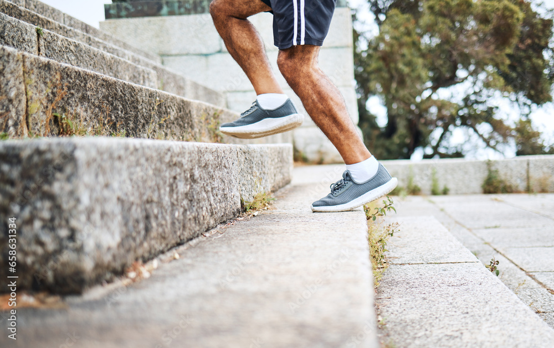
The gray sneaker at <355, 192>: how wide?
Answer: 0.12 m
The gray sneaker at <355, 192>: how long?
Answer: 0.29 m
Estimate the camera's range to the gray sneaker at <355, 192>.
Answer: 1.69 m
